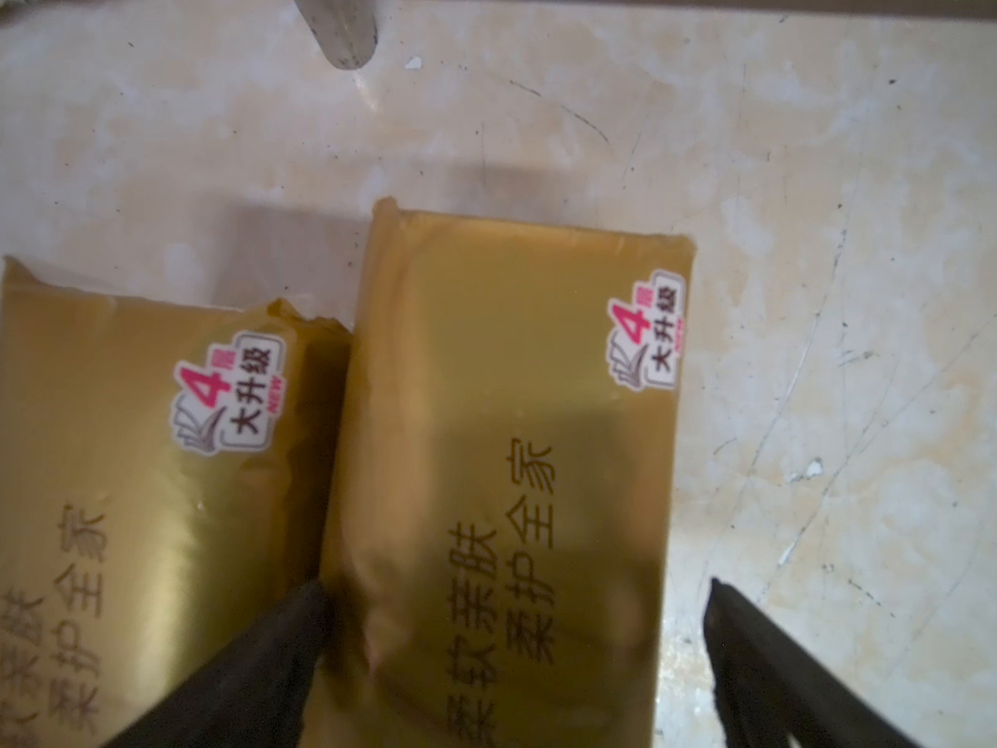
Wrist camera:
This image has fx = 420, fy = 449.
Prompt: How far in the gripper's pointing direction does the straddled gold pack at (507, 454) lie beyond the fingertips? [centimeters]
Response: ~0.9 cm

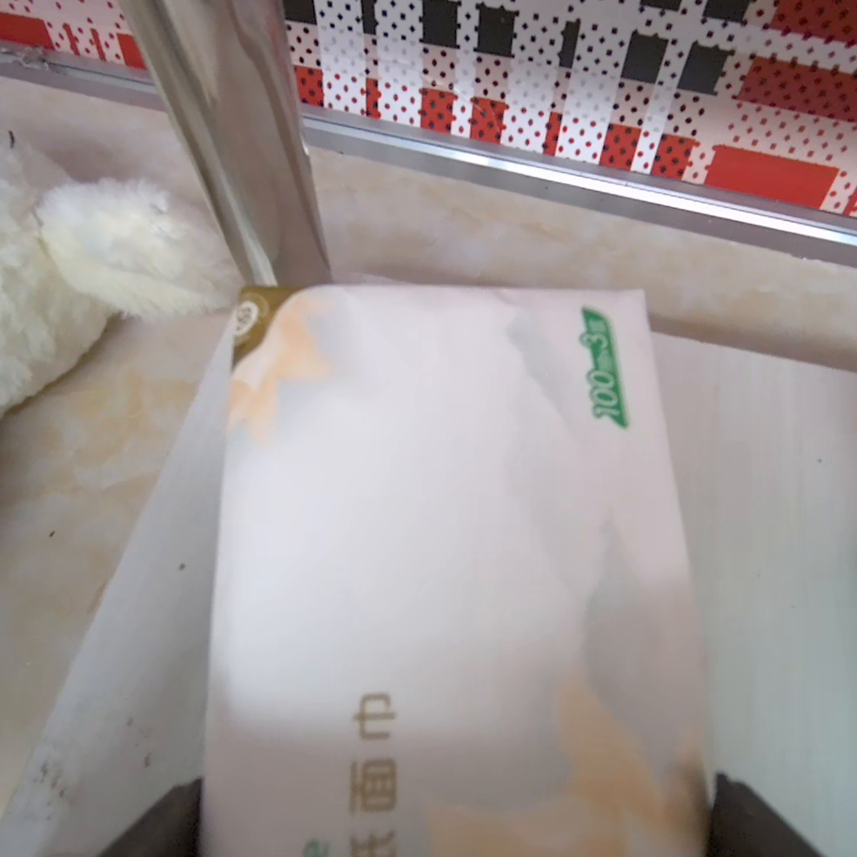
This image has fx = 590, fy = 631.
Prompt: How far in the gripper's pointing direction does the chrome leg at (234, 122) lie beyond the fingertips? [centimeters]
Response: ~7.9 cm

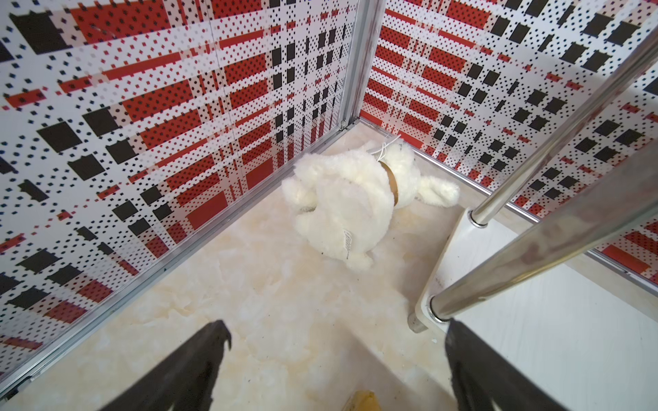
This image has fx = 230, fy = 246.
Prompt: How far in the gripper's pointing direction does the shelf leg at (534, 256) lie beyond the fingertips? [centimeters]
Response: ~6.4 cm

